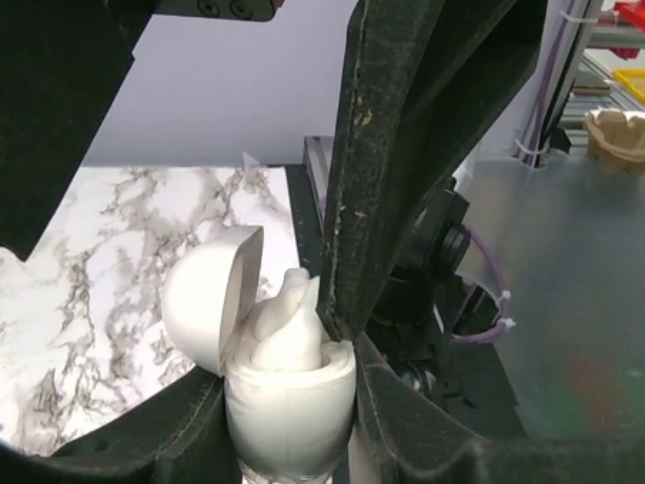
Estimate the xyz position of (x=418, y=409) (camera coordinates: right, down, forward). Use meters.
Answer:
(0.016, 0.028, 0.091)

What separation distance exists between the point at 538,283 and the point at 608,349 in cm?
9.3

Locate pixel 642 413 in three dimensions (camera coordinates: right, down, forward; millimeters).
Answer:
(265, 141, 450)

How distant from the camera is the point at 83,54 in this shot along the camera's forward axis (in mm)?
135

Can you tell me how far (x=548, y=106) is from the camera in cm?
70.7

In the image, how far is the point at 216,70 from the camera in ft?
2.144

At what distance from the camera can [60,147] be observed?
0.132 metres

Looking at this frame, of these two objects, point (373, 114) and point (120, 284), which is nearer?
point (373, 114)

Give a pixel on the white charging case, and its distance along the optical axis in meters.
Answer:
[290,404], 0.090 meters

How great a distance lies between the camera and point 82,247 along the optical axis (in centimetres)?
54.4

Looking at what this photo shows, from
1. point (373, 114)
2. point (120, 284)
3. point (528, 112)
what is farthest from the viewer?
point (528, 112)

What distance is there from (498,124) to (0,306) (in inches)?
24.12

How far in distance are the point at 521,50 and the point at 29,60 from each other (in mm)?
106

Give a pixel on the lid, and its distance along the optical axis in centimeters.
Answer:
(209, 309), 9.3 centimeters

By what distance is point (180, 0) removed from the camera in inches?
6.04

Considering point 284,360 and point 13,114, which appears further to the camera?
point 13,114

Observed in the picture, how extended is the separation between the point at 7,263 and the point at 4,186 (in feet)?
1.507

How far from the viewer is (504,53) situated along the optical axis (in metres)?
0.123

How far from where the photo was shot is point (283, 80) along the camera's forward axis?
26.58 inches
